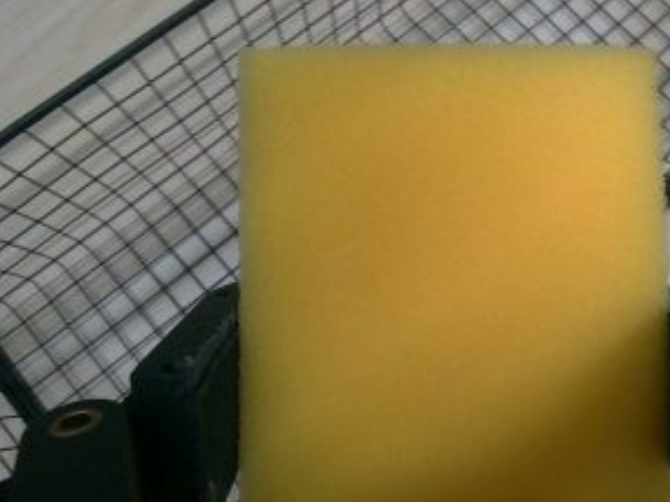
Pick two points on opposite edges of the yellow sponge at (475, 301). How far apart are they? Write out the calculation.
Actual span ≈ 6.4 cm
Edge pixels: (243, 301), (666, 301)
Apparent span = 666 - 243 = 423 px
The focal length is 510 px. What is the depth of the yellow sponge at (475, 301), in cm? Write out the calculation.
Depth = focal length × actual span / apparent span = 510 × 6.4 / 423 = 7.7 cm
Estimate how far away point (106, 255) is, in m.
0.218
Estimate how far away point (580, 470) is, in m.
0.074
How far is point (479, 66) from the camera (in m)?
0.073
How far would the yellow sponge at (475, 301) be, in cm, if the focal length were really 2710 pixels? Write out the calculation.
Depth = focal length × actual span / apparent span = 2710 × 6.4 / 423 = 41.0 cm
